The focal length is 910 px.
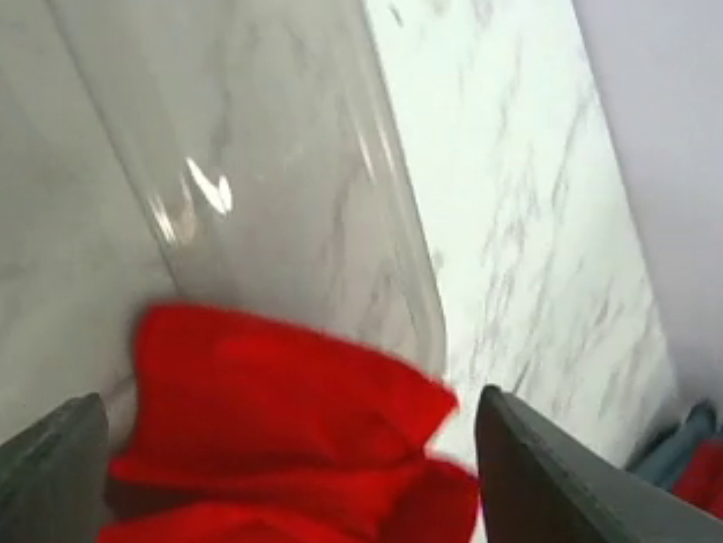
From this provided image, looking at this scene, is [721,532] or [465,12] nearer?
[721,532]

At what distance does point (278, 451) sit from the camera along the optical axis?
365mm

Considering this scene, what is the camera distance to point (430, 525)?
0.380 meters

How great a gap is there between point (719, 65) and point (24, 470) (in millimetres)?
636

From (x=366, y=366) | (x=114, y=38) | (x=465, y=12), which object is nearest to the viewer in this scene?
(x=114, y=38)

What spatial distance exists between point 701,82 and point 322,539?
18.55 inches

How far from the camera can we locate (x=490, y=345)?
2.086ft

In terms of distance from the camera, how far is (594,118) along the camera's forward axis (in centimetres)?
71.4

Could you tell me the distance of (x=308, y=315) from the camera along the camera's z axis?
1.569ft

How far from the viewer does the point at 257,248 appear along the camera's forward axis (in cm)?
44.1

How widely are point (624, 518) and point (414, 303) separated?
0.464 metres

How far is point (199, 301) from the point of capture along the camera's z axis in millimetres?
416

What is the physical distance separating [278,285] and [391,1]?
0.552 ft

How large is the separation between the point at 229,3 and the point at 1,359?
18.6 cm

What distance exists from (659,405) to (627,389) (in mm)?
96

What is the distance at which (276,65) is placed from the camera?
17.09 inches

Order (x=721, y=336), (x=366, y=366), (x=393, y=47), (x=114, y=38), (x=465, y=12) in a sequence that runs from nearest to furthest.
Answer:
(x=114, y=38)
(x=366, y=366)
(x=393, y=47)
(x=465, y=12)
(x=721, y=336)

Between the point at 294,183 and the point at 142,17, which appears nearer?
the point at 142,17

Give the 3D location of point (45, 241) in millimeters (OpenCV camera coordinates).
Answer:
(-124, -12, 347)

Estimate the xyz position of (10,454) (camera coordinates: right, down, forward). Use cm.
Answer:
(-4.4, 2.3, 10.9)

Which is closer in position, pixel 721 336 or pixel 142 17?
pixel 142 17

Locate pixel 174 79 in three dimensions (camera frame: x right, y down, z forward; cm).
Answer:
(-8.1, -8.2, 38.6)

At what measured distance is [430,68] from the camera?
1.752 ft
